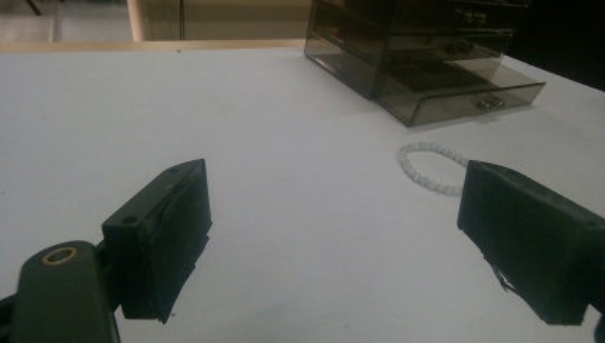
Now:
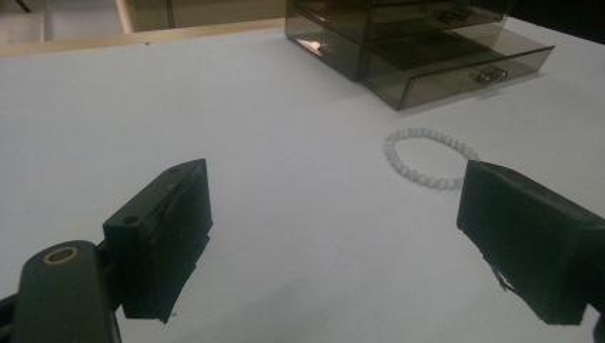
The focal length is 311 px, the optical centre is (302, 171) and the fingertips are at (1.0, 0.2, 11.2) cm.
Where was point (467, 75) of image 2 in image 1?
[469, 101]
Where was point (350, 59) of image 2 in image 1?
[366, 79]
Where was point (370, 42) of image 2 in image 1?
[385, 65]
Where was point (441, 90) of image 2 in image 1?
[447, 112]
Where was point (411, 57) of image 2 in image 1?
[420, 82]
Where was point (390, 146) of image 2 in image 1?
[403, 156]
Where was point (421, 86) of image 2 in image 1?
[430, 107]
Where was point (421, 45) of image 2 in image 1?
[428, 72]
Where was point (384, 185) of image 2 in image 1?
[399, 187]
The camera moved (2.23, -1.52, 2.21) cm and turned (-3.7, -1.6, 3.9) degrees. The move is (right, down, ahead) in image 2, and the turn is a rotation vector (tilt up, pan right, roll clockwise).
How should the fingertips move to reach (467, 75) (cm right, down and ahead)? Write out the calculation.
In image 1: (469, 101)
Lens distortion: small, but the parallax is too slight for a reliable depth
Depth by eye ~ 27.9 cm
Right of the camera ~ 14.9 cm
Down from the camera ~ -8.8 cm
From the fingertips = (right, down, depth) - fingertips = (14.9, -8.8, 27.9) - (1.0, 0.2, 11.2) = (13.9, -9.0, 16.7) cm
Between the fingers? no
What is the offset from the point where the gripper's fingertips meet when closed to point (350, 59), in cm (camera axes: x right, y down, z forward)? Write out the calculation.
In image 1: (366, 79)
Lens distortion: small
Without the rotation = (366, 79) rotated by (3.7, 1.6, -3.9) degrees = (369, 51)
Parallax in x = 369 - 350 = 19 px
Pixels from centre = 369 - 302 = 67 px
Depth = (focal length * move right - pixels from centre * move ahead) / parallax = (311 * 2.23 - 67 * 2.21) / 19 = (693.53 - 148.07) / 19 = 545.46 / 19 = 28.7 cm
Right of the camera = (x - centre x) * depth / focal length = (350 - 302) * 28.7 / 311 = 4.4 cm
Down from the camera = (y - centre y) * depth / focal length = (59 - 171) * 28.7 / 311 = -10.3 cm
From the fingertips = (right, down, depth) - fingertips = (4.4, -10.3, 28.7) - (1.0, 0.2, 11.2) = (3.4, -10.5, 17.5) cm
Between the fingers? no
